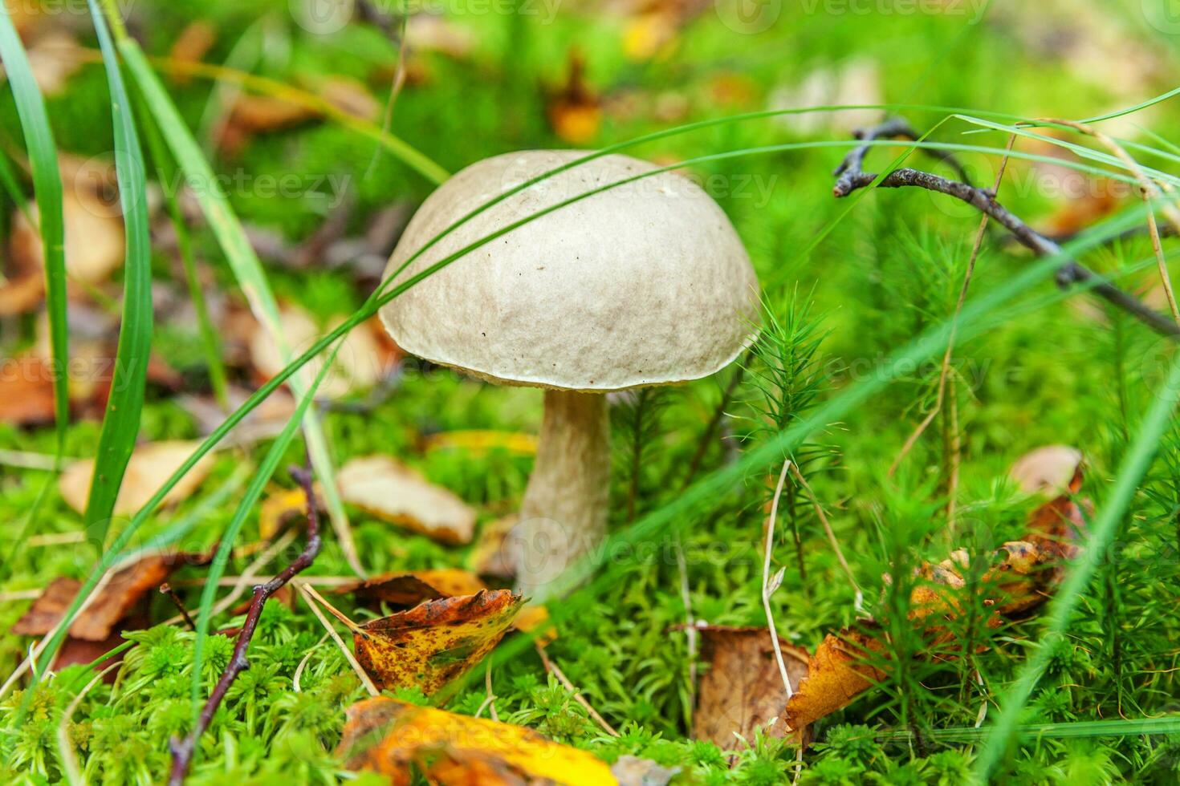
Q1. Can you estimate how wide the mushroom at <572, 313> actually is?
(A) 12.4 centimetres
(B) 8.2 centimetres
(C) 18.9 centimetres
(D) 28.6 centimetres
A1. (B)

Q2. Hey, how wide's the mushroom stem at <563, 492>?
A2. 1.9 centimetres

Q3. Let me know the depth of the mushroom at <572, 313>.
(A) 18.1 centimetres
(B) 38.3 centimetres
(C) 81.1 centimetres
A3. (A)

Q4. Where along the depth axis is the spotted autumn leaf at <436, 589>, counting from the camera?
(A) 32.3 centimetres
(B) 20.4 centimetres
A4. (B)

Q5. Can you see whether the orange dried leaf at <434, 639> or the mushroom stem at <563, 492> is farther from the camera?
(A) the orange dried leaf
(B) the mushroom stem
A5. (B)

